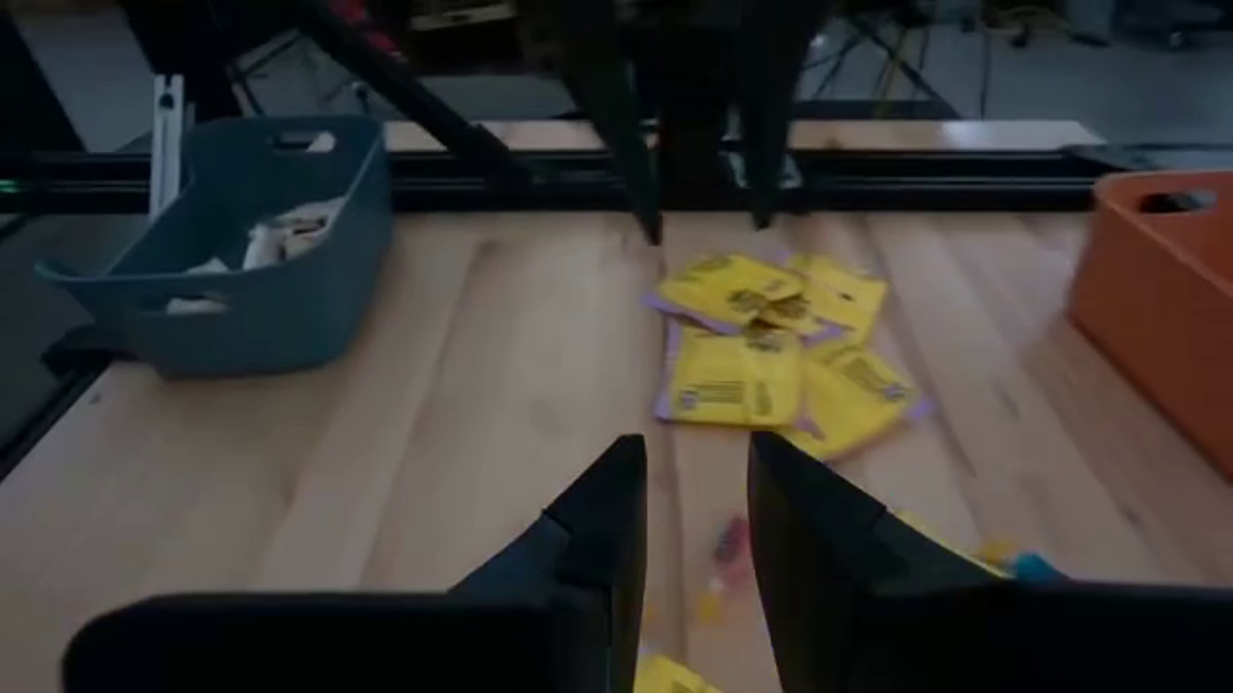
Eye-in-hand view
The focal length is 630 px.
Q1. Is more or less of the colourful packet at pixel column 858, row 395 found on the photo's right half than on its left half?
A1. more

Q2. If I flick the colourful packet at pixel column 858, row 395 sideways toward whichever left-or-right border of the image is farthest, does it go left or right?
A2. left

